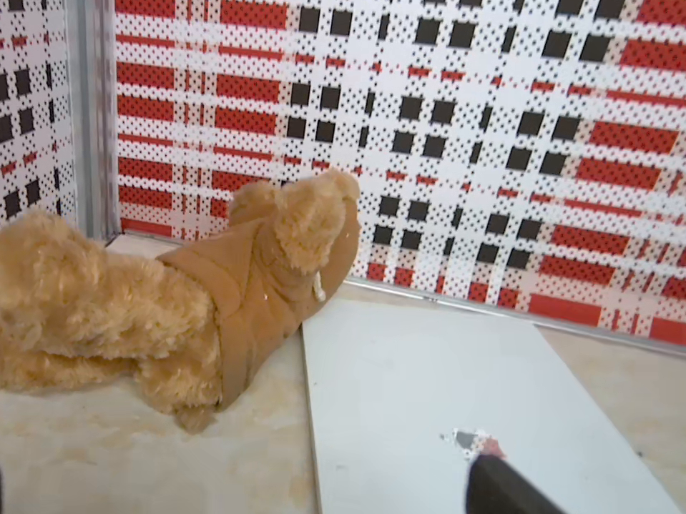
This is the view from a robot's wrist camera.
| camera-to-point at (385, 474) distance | 307 millimeters. |
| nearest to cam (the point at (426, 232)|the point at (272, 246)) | The point at (272, 246). |
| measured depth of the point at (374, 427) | 335 millimeters. |
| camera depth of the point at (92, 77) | 452 millimeters. |
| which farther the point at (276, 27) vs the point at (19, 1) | The point at (276, 27). |
